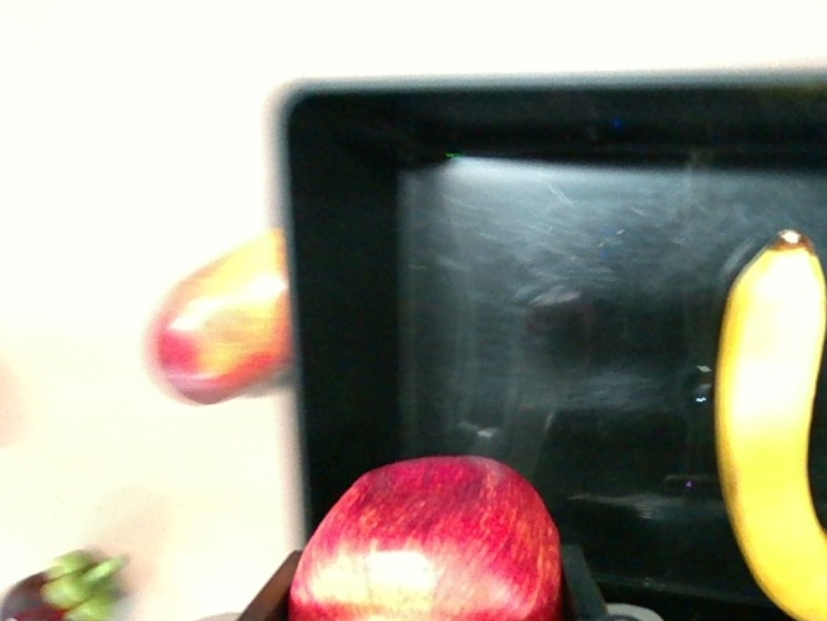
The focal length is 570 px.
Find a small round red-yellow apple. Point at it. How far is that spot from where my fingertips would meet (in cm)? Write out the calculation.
Where the fingertips would meet: pixel (437, 572), depth ≈ 16.4 cm
Small round red-yellow apple: pixel (425, 576), depth ≈ 11.9 cm
Forward = object depth − fingertip depth = 11.9 − 16.4 = -4.5 cm
Right of the fingertips ≈ 0.0 cm
Down from the fingertips ≈ -1.6 cm
Distance = √(forward² + right² + down²) = √((-4.5)² + 0.0² + (-1.6)²) = 4.8 cm
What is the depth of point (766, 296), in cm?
22.0
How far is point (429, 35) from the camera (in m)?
0.254
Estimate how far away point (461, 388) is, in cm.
29.5
